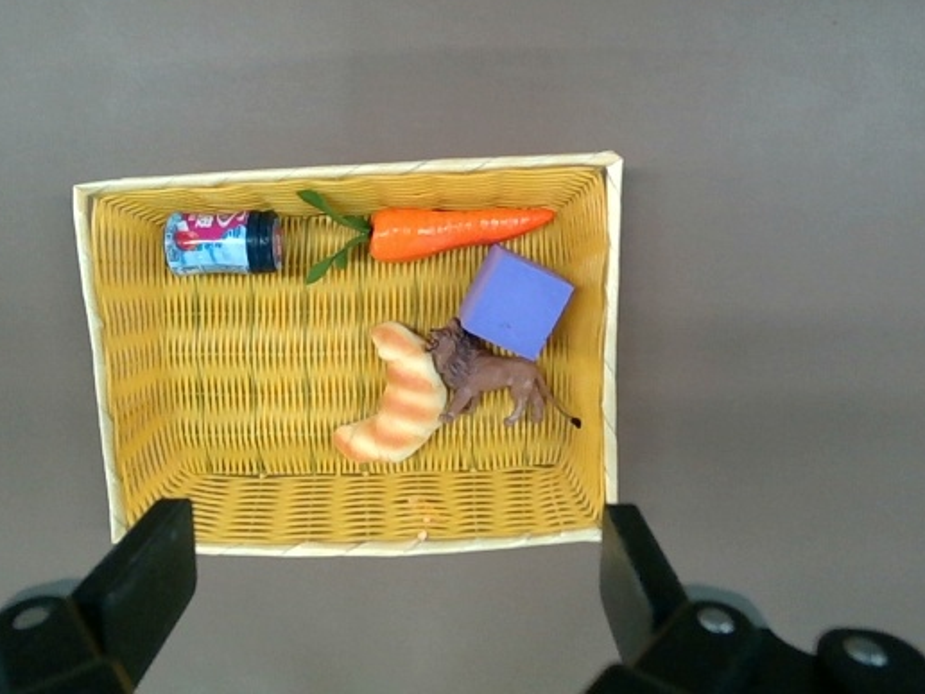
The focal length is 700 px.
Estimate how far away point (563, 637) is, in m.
0.600
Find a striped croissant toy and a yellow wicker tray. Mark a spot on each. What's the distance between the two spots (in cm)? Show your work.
Striped croissant toy: at (407, 416), depth ≈ 54.1 cm
Yellow wicker tray: at (228, 375), depth ≈ 57.0 cm
Offset across the image ≈ 15.2 cm
Depth offset = 57.0 - 54.1 = 2.9 cm
Distance = √(offset across the image² + depth offset²) = √(15.2² + 2.9²) = 15.5 cm
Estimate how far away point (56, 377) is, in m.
0.575
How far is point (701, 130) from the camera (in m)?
0.545
